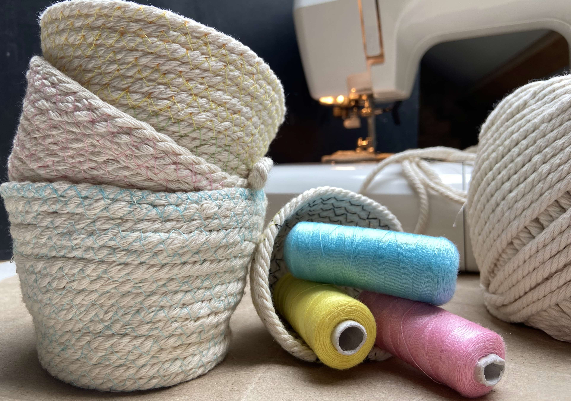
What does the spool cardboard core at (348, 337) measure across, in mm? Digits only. 12
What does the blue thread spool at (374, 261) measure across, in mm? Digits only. 23
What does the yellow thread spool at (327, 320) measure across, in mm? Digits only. 24
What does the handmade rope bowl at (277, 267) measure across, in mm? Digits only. 76
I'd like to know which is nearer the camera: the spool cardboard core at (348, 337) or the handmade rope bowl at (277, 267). spool cardboard core
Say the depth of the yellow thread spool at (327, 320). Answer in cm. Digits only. 22.9
